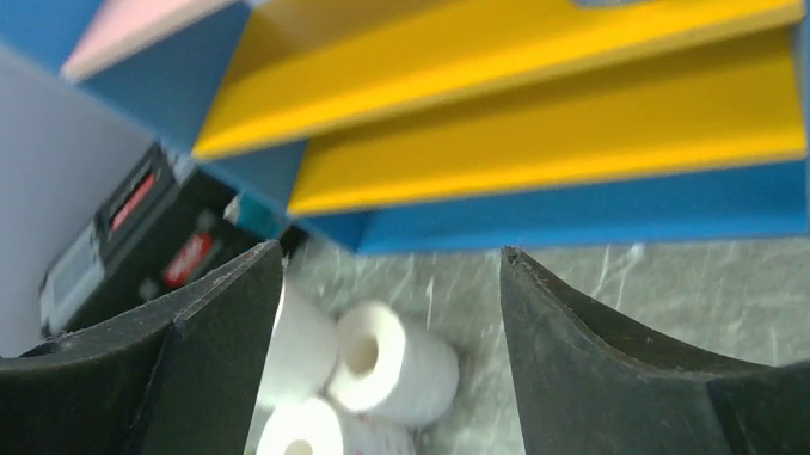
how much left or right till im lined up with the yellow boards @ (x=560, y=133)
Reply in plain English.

Taken left-right from the claw, the yellow boards @ (x=560, y=133) is located 13.5 centimetres to the right.

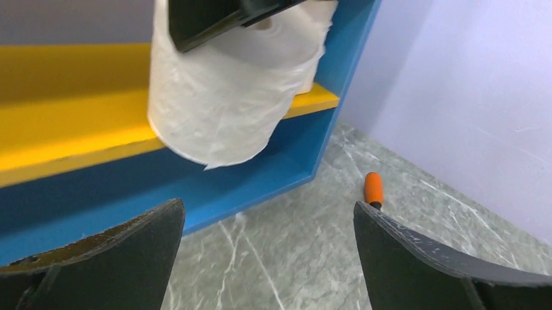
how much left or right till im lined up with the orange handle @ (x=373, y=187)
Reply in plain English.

Taken left-right from the claw, the orange handle @ (x=373, y=187) is located 14.7 centimetres to the right.

